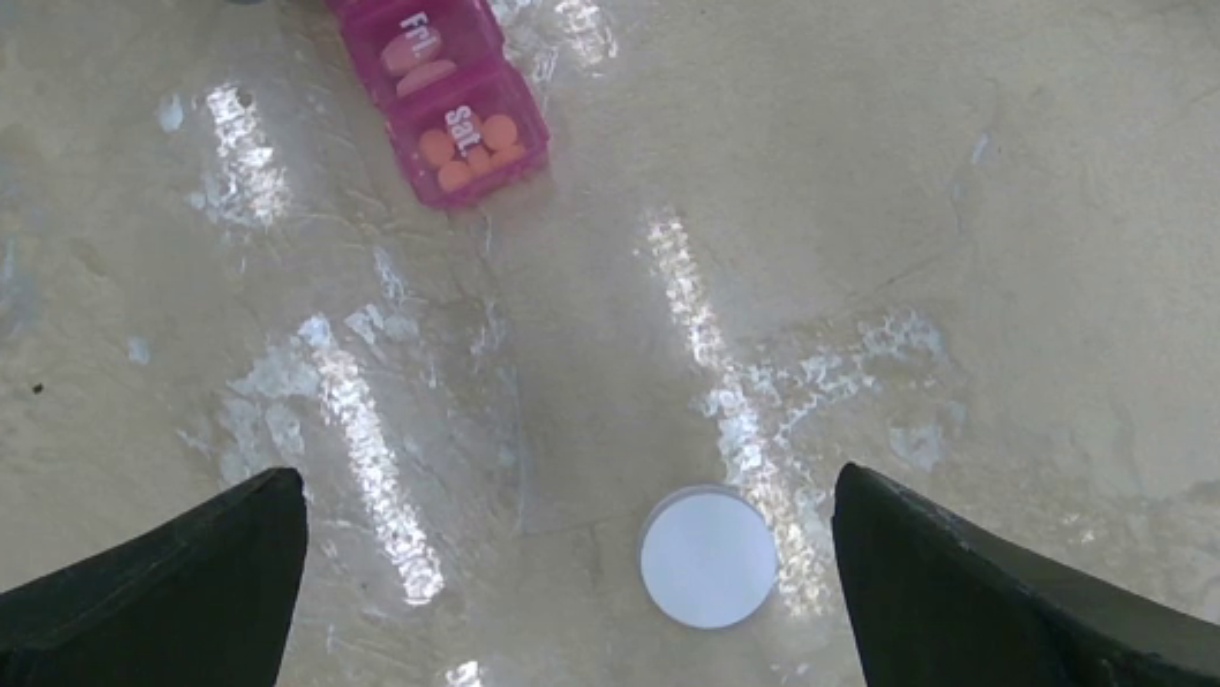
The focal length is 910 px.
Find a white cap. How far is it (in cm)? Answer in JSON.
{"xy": [709, 554], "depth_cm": 25.6}
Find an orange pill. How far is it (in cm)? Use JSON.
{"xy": [437, 146], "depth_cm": 24.9}
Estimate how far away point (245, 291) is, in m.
0.267
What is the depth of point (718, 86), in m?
0.263
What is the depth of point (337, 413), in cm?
26.8
